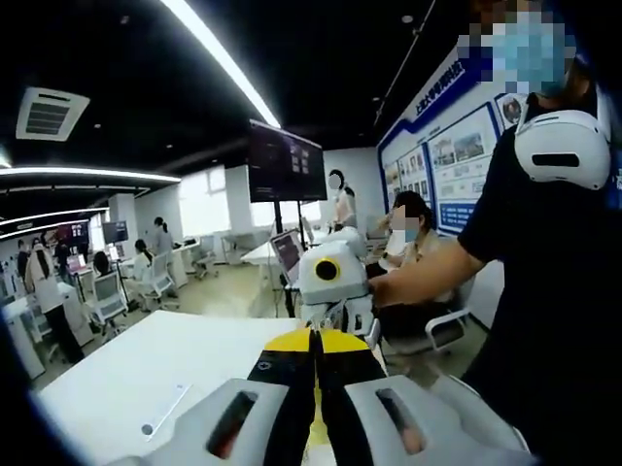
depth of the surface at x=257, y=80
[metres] 1.95
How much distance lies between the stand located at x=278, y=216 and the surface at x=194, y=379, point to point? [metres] 0.85
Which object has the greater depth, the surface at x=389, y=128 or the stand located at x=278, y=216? surface at x=389, y=128
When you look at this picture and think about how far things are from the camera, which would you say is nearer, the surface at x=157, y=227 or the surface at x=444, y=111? surface at x=444, y=111
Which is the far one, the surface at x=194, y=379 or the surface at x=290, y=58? surface at x=290, y=58
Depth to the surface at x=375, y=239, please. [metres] 4.01
